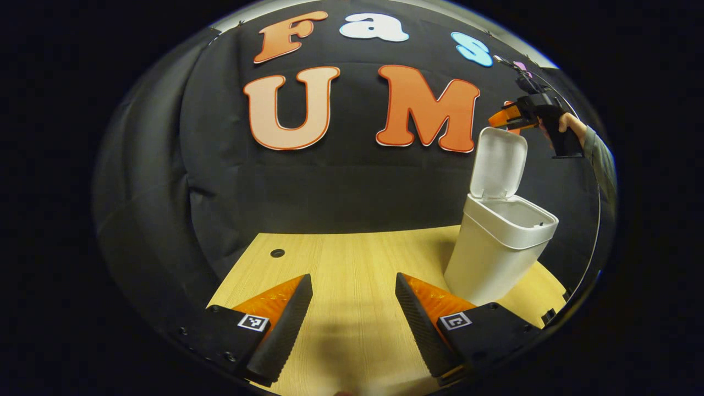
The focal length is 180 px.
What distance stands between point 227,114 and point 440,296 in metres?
0.69

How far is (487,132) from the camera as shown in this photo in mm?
279

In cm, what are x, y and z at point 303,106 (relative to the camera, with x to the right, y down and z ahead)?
(-13.9, -31.0, 42.3)

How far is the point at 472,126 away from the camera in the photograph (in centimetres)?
44.8

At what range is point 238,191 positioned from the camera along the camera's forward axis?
55.7 cm

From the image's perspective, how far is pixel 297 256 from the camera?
55.1 cm

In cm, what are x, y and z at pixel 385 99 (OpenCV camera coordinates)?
(9.5, -33.2, 41.7)

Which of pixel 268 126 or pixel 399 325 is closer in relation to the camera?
pixel 399 325

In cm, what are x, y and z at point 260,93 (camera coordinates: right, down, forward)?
(-27.8, -37.3, 38.5)

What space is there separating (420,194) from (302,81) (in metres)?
0.57

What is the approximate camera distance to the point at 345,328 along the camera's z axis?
303 mm

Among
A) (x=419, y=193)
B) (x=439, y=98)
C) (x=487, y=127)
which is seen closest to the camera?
(x=487, y=127)

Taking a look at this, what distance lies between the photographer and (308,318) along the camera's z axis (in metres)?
0.33

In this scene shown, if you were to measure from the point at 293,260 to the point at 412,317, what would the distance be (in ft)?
1.69

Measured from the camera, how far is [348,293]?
1.342 feet

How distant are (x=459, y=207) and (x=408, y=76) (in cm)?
57.3

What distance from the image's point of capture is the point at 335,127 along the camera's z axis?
18.26 inches

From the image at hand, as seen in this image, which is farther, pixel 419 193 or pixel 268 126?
pixel 419 193

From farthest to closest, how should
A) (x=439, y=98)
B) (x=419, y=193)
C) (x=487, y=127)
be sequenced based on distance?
(x=419, y=193) → (x=439, y=98) → (x=487, y=127)

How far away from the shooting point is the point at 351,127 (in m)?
0.46

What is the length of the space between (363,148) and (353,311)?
0.50 m

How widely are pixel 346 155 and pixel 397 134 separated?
0.17m
